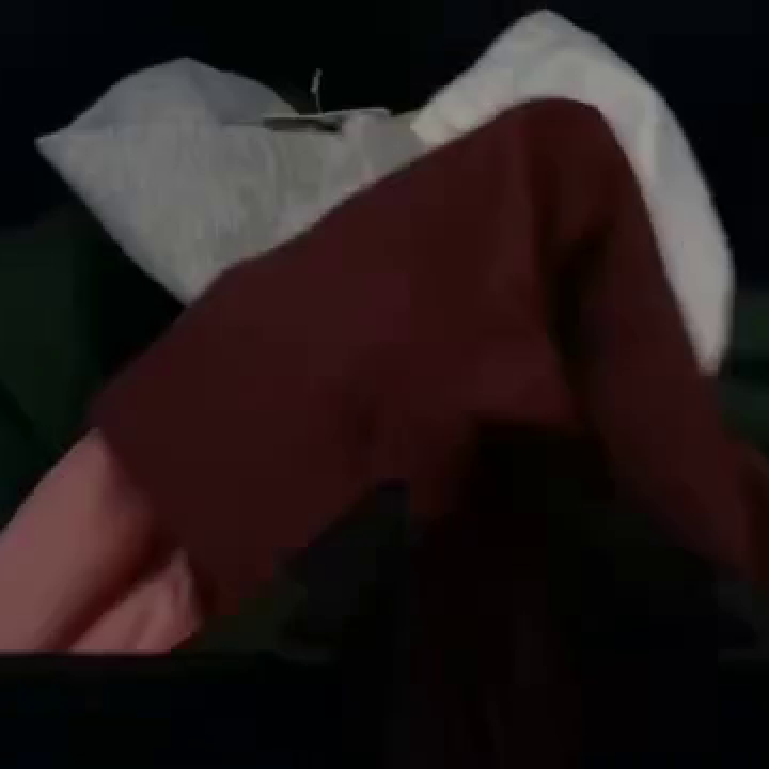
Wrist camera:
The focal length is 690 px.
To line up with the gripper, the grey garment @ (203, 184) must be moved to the right in this image.
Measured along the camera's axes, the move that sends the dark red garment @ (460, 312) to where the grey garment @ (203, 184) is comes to 5.1 cm left, 3.1 cm up and 3.4 cm forward.
